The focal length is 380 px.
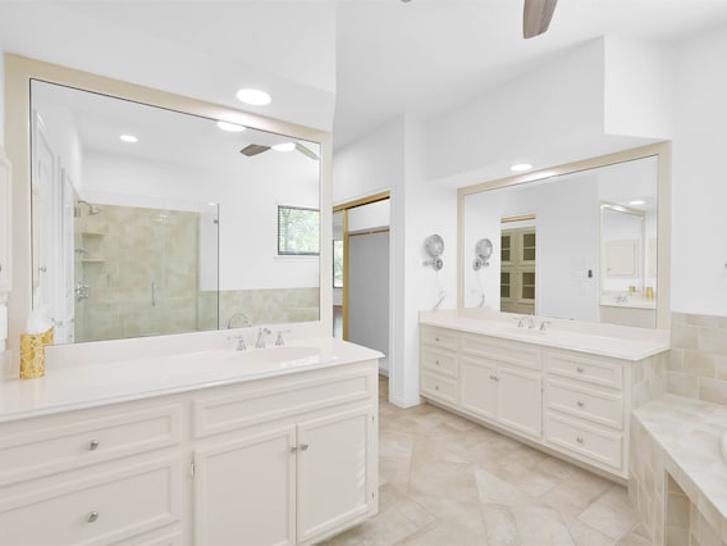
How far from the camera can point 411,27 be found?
2326 mm

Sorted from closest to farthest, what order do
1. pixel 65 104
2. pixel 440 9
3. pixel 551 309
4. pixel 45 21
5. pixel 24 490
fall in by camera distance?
1. pixel 24 490
2. pixel 45 21
3. pixel 65 104
4. pixel 440 9
5. pixel 551 309

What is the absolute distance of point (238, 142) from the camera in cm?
231

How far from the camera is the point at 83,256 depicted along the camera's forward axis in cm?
188

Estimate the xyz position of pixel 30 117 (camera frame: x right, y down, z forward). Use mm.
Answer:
(-1458, -682, 1730)

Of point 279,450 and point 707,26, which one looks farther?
point 707,26

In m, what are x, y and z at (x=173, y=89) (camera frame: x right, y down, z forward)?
(-0.96, -0.93, 1.97)

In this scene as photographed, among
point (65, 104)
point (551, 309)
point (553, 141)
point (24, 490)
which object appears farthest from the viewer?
point (551, 309)

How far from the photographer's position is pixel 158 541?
1.45 metres

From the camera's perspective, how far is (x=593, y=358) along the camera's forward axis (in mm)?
2407

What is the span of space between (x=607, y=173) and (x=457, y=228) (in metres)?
1.44

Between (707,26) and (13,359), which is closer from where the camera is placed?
(13,359)

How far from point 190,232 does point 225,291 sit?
15.3 inches

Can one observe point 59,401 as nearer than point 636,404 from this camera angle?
Yes

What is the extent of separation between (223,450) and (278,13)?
6.09 feet

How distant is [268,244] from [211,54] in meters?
1.08

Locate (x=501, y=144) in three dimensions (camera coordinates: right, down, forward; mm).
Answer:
(1083, -1011, 2985)

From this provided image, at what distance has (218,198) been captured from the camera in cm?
228

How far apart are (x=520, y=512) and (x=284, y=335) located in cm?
167

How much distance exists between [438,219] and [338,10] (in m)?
2.12

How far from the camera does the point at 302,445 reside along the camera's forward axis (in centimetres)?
174

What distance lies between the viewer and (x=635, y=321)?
268 centimetres

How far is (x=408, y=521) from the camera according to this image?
2048 millimetres
